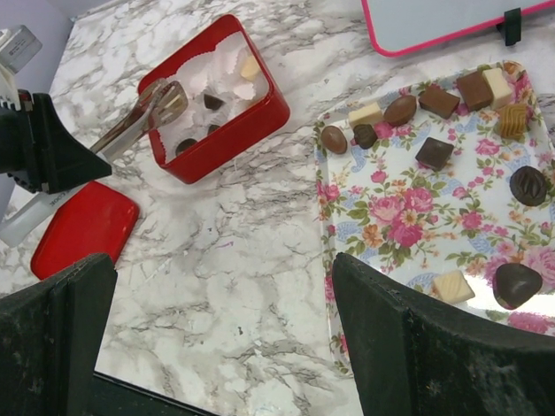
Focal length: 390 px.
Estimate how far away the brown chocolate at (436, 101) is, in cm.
39.0
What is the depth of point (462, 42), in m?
0.419
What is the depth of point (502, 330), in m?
0.074
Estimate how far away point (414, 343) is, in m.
0.082
